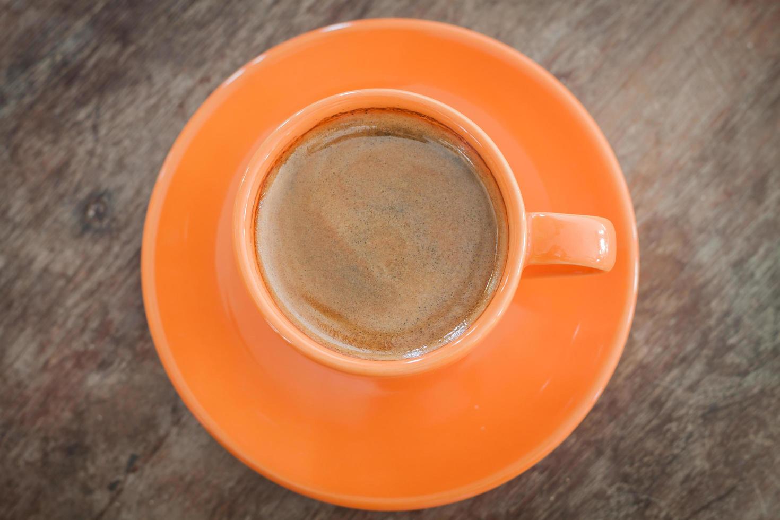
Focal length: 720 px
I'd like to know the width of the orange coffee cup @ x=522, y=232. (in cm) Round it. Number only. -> 7
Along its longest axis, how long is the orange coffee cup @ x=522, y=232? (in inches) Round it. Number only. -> 4
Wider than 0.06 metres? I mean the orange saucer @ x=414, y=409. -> Yes
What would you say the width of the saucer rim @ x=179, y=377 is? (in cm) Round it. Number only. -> 14
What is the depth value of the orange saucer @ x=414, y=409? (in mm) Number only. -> 215
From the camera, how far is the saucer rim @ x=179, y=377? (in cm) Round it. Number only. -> 21
